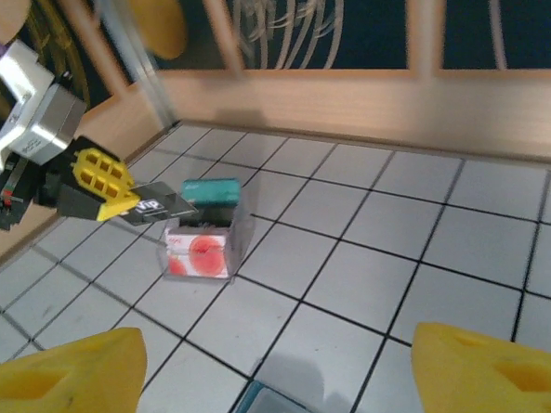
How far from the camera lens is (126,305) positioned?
0.47 metres

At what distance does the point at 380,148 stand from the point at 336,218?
16.4cm

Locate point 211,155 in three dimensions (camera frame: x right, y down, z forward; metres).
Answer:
(-0.124, -0.099, 0.709)

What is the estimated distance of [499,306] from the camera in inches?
13.95

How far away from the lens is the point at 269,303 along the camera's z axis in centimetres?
42.4

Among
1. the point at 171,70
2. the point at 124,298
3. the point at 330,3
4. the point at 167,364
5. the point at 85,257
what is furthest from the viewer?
the point at 171,70

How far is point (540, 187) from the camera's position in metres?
0.45

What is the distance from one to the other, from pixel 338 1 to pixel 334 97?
150 millimetres

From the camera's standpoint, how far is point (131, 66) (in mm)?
808

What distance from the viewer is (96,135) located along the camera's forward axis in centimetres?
78.3

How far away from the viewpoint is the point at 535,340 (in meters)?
0.33

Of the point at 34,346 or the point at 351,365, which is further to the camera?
the point at 34,346

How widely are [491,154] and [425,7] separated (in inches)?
8.91

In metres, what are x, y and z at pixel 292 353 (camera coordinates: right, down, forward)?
(0.017, 0.149, 0.371)

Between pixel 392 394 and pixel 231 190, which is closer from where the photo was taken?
pixel 392 394

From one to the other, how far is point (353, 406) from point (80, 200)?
0.29m

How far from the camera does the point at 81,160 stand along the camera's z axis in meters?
0.30

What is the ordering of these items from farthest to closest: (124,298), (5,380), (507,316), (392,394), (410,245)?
1. (124,298)
2. (410,245)
3. (507,316)
4. (392,394)
5. (5,380)

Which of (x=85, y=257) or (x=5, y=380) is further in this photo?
(x=85, y=257)

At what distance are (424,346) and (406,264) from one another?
0.35 m

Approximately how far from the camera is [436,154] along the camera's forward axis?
1.788 feet

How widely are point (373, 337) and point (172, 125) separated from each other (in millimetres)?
730

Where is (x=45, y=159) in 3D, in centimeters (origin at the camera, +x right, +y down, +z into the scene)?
(-15.7, -3.3, 24.7)
